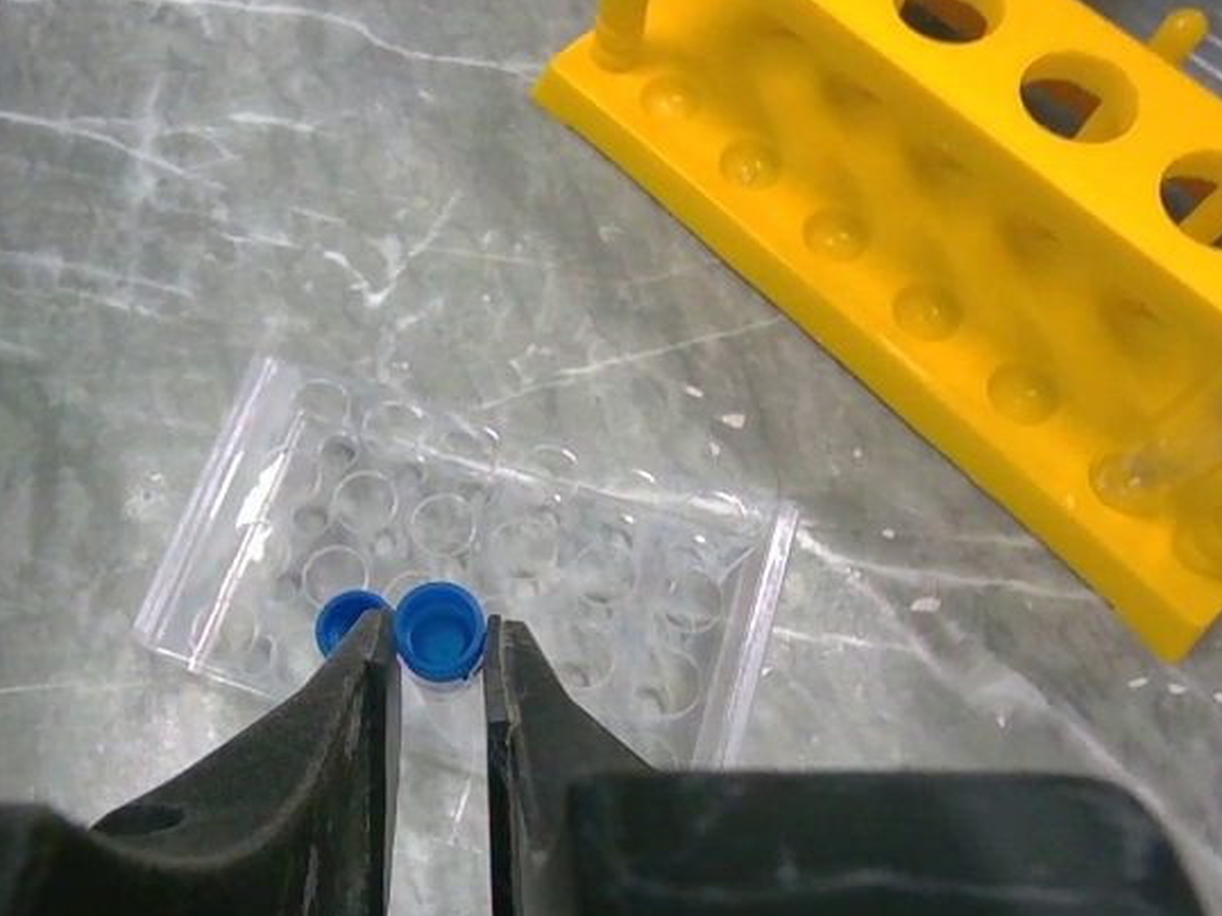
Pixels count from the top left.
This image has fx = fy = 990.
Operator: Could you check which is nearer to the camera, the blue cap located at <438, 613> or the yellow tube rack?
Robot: The blue cap.
